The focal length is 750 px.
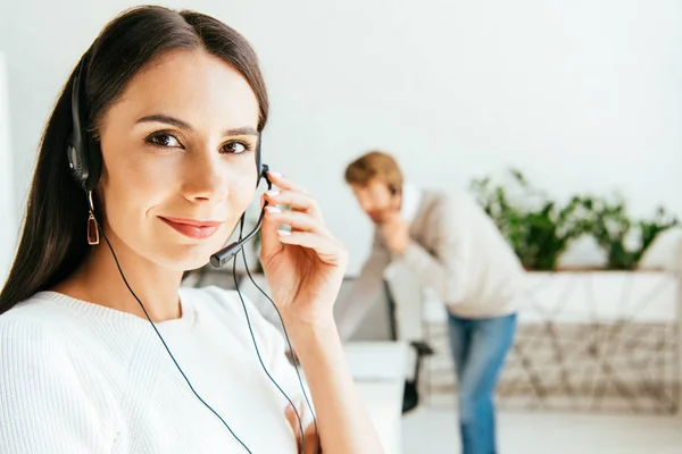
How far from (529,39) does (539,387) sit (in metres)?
1.80

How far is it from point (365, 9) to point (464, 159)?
0.95 meters

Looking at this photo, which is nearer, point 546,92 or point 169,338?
point 169,338

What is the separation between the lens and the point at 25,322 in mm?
618

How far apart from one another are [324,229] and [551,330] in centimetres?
305

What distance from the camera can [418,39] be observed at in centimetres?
395

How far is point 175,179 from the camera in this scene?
0.69 meters

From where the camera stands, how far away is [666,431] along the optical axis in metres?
3.31

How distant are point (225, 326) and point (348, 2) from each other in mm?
3336

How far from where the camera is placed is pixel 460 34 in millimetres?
3943

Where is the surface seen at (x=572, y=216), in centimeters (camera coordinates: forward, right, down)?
(377, 117, -5)

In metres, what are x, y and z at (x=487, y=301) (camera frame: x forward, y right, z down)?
(2.72, 0.53, 0.27)

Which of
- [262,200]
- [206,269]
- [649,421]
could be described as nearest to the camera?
[262,200]

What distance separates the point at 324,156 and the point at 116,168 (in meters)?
3.31

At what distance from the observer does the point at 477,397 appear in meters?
2.77

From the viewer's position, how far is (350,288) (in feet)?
8.56

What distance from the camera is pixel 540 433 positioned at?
10.9 feet

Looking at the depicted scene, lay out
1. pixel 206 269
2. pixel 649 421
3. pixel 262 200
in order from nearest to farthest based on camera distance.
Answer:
pixel 262 200 → pixel 206 269 → pixel 649 421

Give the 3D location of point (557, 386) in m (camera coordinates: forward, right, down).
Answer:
(3.72, 1.08, 0.80)

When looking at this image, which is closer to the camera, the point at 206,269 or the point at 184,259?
the point at 184,259

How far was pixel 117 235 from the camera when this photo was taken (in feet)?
2.42

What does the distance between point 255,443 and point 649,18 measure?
379 cm

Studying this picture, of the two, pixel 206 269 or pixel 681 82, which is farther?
pixel 681 82
